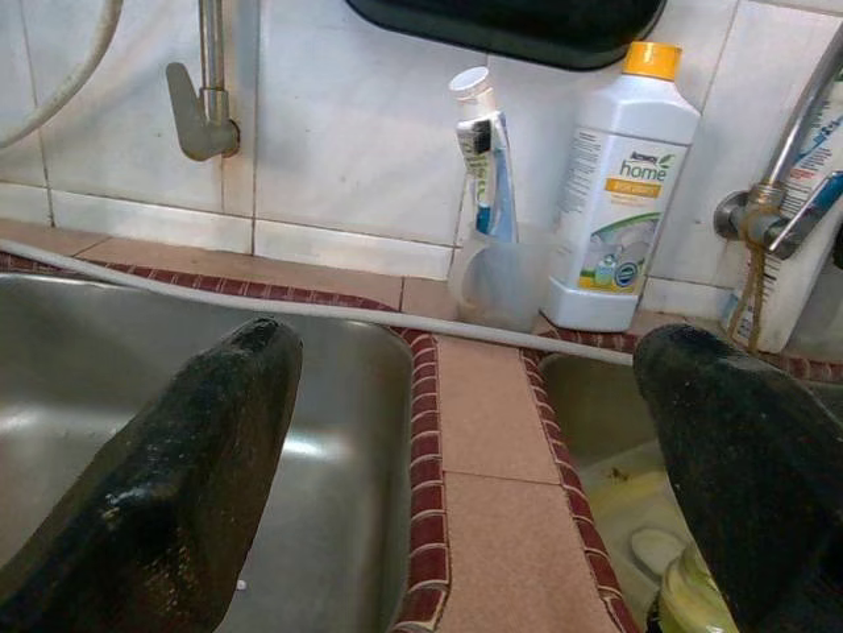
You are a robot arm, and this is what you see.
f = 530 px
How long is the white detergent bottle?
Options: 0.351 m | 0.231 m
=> 0.231 m
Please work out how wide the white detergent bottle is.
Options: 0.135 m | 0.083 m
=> 0.083 m
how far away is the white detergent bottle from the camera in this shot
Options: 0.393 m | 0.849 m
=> 0.393 m
